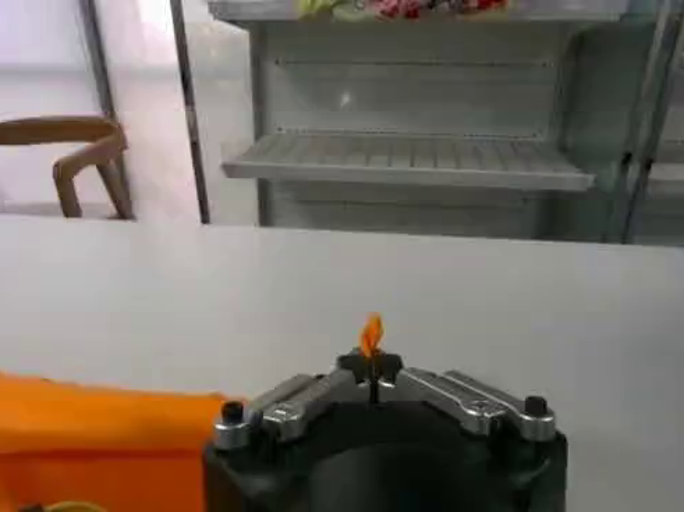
Looking through the camera, the point at 471,329 is about 392 mm away.
By my estimate, the point at 403,113 is 1418 mm from the camera.
From where the picture was taken, the point at 523,362 is about 349 mm away.
The vector from the point at 205,29 to the point at 523,362 has a length of 1090 mm.
In camera coordinates, the point at 57,230 has a depth of 612 mm.
The depth of the point at 173,117 is 1809 mm.
